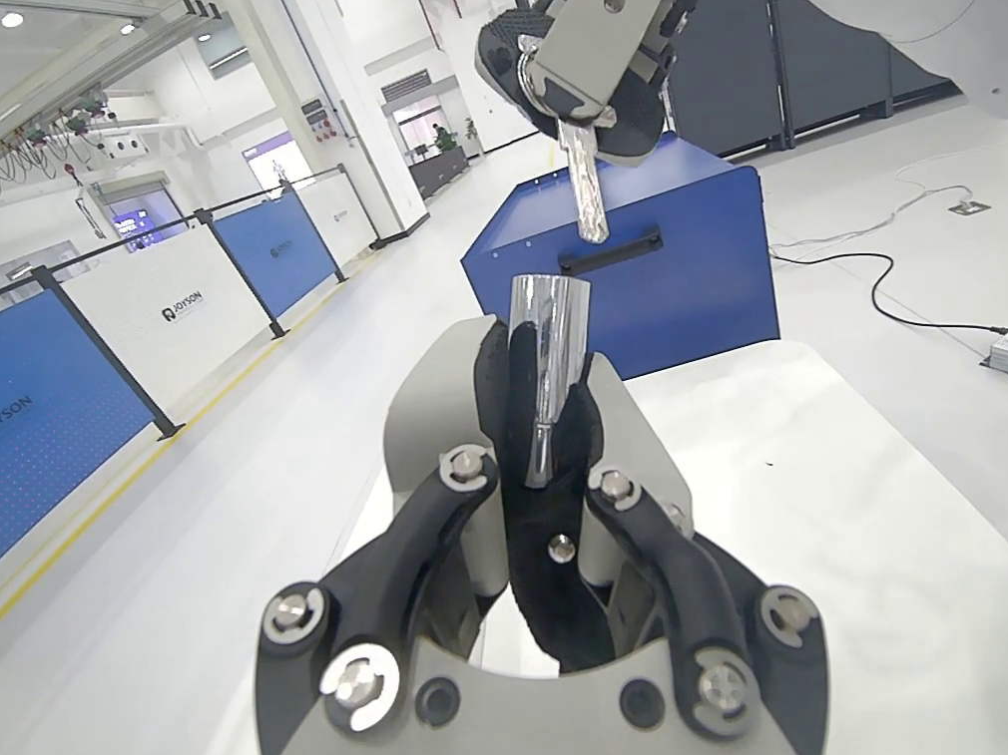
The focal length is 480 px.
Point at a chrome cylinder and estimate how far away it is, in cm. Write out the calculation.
Location: (554, 304)
Opposite edges: (537, 487), (551, 275)
Span in pixels = sqrt((551 - 537)^2 + (487 - 275)^2) = 212 px
Actual span ≈ 5.2 cm
Depth = focal length * actual span / span in pixels = 480 * 5.2 / 212 = 11.8 cm
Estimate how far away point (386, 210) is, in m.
6.223
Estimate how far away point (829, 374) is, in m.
0.526
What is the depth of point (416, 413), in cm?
9.6
